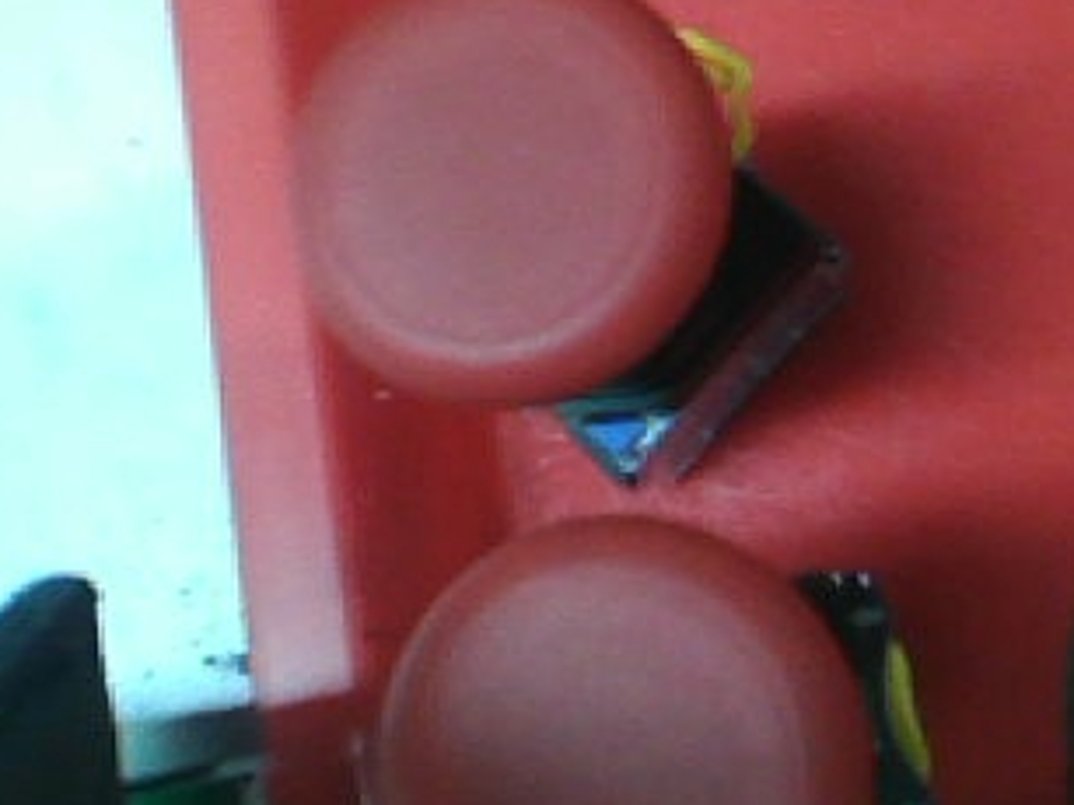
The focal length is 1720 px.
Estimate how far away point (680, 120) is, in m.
0.141
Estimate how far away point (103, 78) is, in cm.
24.6
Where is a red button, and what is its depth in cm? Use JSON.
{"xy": [509, 141], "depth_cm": 14.3}
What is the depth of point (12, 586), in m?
0.231
